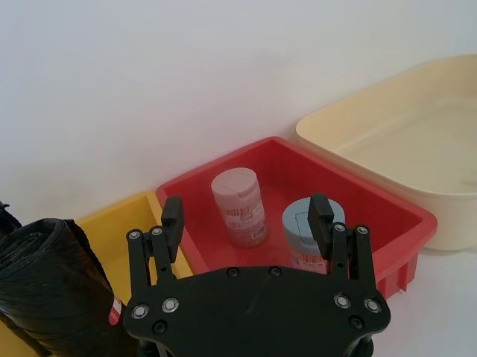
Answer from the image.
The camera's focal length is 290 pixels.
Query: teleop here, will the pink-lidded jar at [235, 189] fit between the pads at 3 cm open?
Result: no
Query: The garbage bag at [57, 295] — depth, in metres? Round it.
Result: 0.15
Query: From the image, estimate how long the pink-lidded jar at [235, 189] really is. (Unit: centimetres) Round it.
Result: 9
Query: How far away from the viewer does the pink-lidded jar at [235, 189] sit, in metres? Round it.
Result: 0.30
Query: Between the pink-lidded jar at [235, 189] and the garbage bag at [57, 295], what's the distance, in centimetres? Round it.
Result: 18
